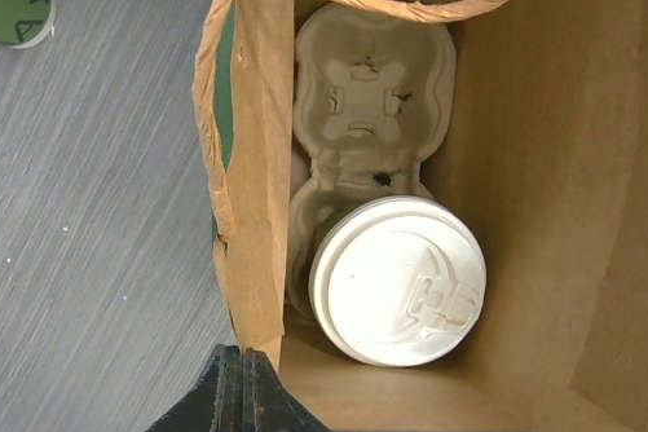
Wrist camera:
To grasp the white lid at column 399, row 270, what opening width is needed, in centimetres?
8.8 centimeters.
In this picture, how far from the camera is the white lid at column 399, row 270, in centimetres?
25.3 centimeters.
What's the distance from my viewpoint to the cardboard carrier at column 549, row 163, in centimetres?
22.8 centimeters.
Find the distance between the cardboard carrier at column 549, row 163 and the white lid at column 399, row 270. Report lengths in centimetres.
8.2 centimeters.
